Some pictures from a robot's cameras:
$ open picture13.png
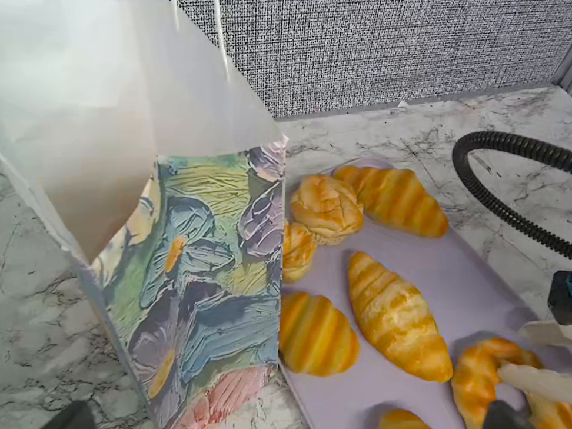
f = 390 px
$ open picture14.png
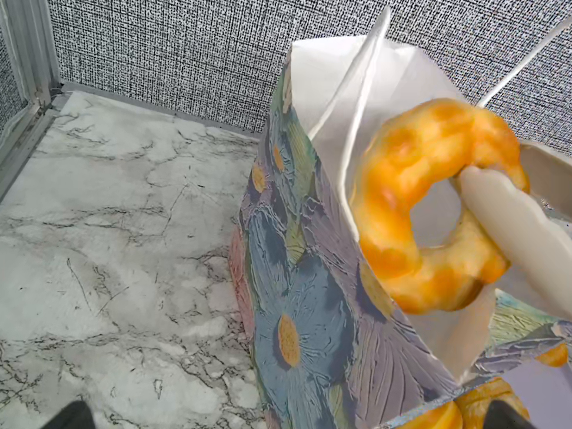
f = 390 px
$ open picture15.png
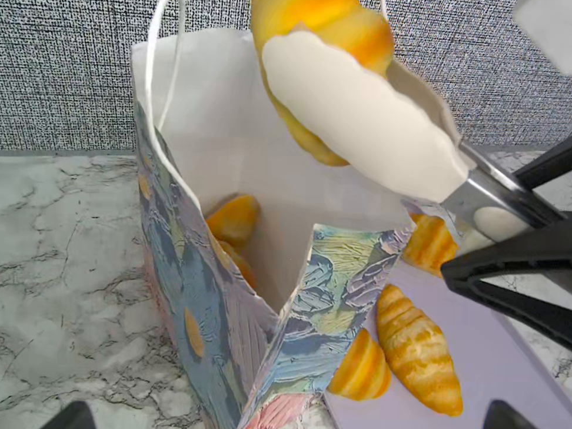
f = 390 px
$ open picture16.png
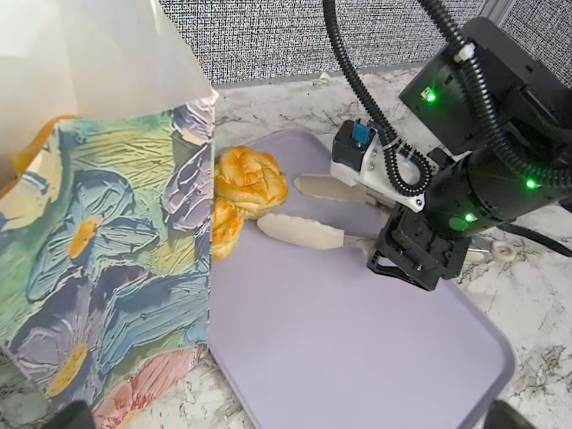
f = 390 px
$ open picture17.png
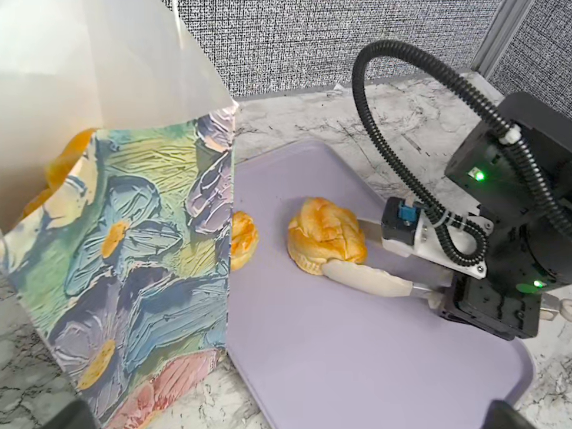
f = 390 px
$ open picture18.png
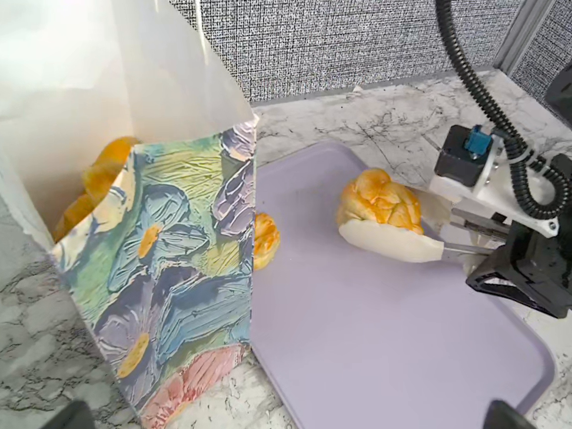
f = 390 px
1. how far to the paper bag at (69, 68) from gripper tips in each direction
Left by 16.7 cm; up by 3.4 cm; forward by 26.2 cm
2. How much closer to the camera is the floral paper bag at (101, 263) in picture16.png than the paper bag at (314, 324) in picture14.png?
8.8 cm
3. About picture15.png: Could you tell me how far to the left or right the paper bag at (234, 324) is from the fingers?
Left by 2.7 cm
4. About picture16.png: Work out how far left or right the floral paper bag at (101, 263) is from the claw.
Left by 8.0 cm
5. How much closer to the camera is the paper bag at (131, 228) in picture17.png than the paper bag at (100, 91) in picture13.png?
14.0 cm
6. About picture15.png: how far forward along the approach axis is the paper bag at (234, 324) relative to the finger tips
Roughly 11.1 cm
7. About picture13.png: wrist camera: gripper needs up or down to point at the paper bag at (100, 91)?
Up
